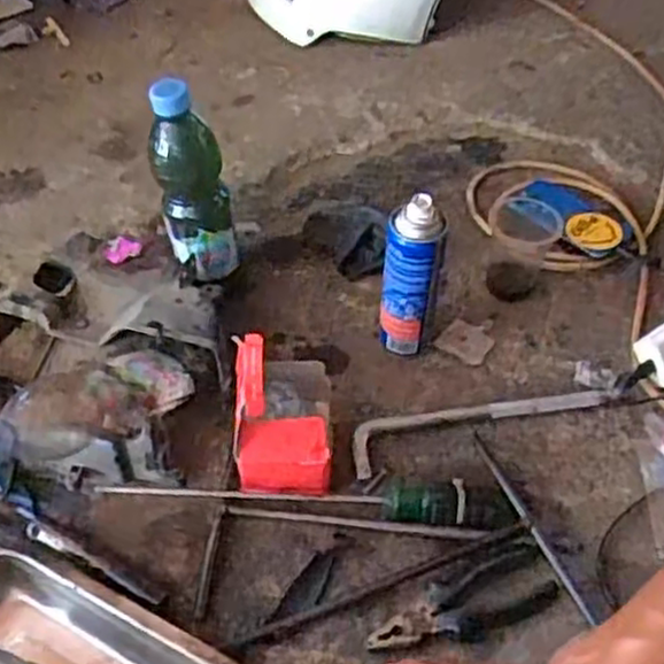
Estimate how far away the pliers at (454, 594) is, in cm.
63.6
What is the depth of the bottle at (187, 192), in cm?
77.3
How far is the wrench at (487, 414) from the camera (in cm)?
76.0
